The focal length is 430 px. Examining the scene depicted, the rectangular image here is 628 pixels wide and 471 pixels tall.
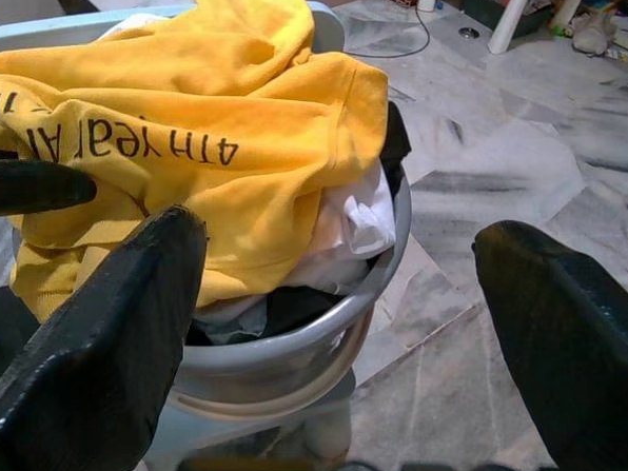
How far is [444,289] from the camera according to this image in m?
0.961

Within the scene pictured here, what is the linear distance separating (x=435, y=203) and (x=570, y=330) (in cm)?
106.9

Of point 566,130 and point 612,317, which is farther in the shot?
point 566,130

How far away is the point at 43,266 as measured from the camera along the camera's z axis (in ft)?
0.912

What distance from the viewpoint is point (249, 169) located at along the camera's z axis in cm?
27.0

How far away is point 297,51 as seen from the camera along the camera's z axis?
1.122ft

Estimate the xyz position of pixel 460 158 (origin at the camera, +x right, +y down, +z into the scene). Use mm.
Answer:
(414, -215, 1193)

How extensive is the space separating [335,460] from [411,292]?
1.244ft

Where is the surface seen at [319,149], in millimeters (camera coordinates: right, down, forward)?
(4, -55, 271)

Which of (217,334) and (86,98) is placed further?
(217,334)

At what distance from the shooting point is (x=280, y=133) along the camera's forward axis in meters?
0.287

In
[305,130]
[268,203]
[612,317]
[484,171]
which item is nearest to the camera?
[612,317]

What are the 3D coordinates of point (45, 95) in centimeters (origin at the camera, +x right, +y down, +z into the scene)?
(-17.8, -9.3, 27.6)

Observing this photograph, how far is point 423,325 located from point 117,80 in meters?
0.784

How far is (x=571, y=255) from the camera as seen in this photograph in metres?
0.074

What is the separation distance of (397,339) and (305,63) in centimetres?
69.3

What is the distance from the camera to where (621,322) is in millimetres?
61

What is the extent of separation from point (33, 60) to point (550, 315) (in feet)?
1.140

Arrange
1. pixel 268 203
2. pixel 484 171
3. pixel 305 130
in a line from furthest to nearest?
pixel 484 171
pixel 305 130
pixel 268 203

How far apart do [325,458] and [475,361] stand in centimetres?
35.7

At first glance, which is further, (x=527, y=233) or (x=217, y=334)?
(x=217, y=334)

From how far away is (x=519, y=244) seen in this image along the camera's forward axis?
0.083 meters

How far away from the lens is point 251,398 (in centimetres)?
34.0
